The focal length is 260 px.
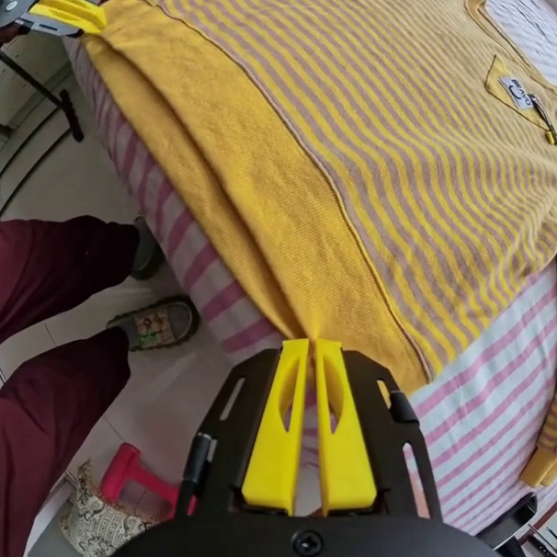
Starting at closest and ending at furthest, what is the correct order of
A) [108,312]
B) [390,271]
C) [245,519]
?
[245,519], [390,271], [108,312]

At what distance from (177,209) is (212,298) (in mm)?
77

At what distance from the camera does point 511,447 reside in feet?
0.591

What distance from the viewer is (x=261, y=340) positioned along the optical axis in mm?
189

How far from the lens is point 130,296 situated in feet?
2.364

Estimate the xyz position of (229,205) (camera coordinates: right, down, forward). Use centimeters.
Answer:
(-3.4, -5.1, 17.9)

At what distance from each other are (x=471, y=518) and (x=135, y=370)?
2.931 ft

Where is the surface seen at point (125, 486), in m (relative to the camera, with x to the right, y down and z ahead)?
(-0.535, 0.626, 0.575)

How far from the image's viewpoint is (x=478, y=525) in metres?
0.178

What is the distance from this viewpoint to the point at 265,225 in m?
0.174

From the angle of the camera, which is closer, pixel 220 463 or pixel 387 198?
pixel 220 463

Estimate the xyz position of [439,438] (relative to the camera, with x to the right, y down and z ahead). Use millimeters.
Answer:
(153, 144, 179)

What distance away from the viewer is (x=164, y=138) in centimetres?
18.3

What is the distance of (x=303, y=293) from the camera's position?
0.169 m

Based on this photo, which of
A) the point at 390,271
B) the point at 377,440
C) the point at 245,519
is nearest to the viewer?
the point at 245,519

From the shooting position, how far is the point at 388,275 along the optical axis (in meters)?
0.174

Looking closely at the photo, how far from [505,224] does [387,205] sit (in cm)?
12.8

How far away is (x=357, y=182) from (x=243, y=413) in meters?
0.170

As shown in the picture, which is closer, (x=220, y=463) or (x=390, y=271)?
(x=220, y=463)

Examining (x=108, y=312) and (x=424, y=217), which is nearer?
(x=424, y=217)

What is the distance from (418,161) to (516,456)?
1.201ft

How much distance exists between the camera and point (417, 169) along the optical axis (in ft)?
0.622

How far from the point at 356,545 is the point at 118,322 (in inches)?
30.36
